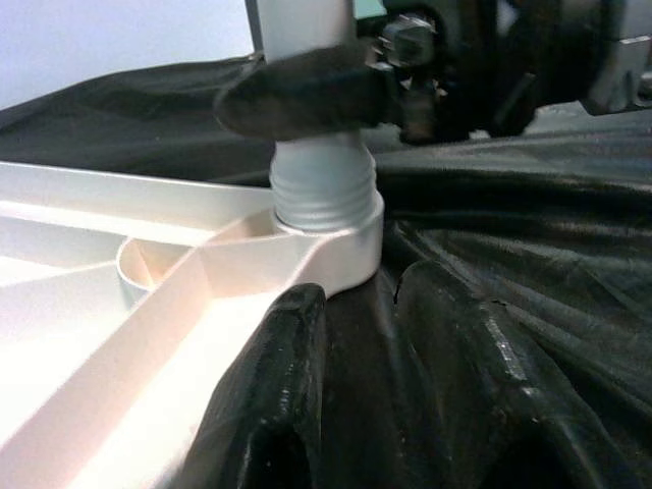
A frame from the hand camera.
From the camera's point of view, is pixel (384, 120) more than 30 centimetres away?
No

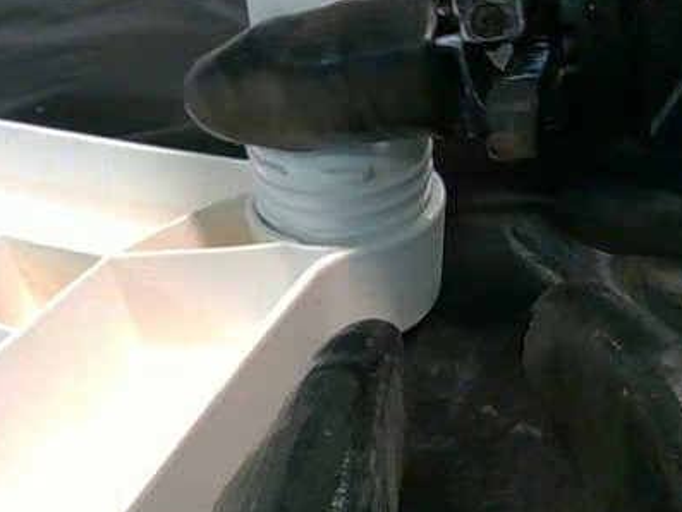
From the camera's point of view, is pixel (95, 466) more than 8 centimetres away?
Yes

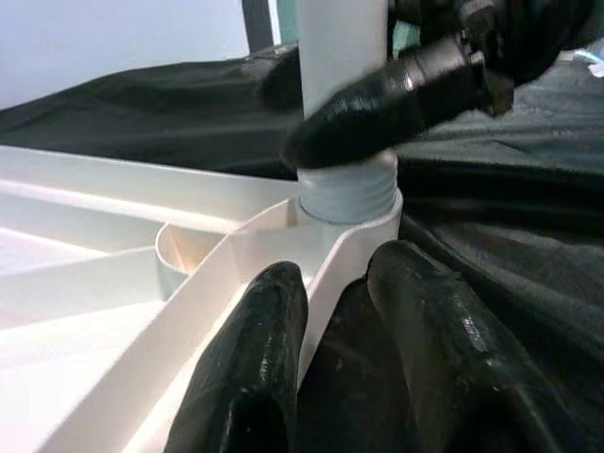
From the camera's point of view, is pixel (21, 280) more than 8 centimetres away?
Yes

